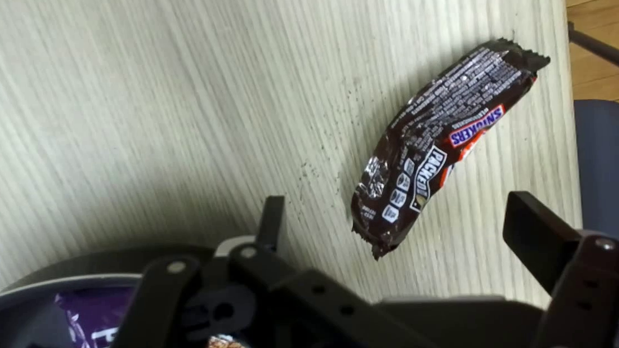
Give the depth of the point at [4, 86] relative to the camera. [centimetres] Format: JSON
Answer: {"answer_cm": 20.6}
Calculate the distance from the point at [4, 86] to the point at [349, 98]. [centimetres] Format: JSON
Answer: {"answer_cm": 17.3}
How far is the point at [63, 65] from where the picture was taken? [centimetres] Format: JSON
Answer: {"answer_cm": 20.3}
